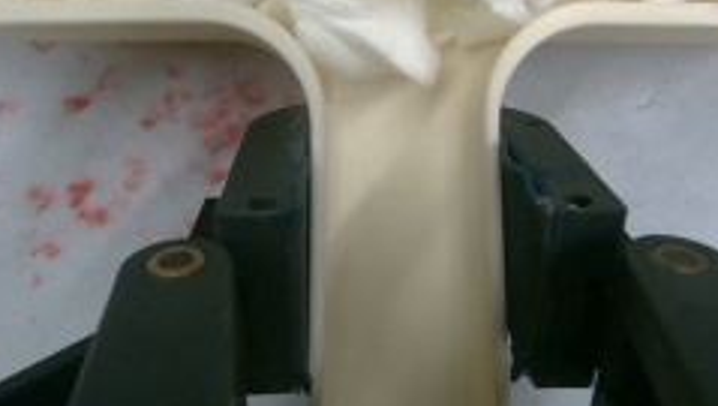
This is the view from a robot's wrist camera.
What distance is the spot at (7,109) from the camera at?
About 11.2 cm

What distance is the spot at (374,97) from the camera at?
About 9.3 cm

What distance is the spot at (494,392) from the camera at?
About 8.4 cm

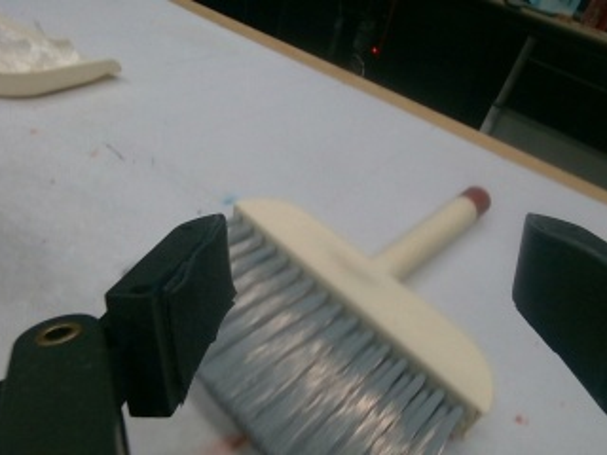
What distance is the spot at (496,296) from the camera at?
About 24.5 cm

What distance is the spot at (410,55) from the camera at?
About 185.3 cm

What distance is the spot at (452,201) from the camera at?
About 28.0 cm

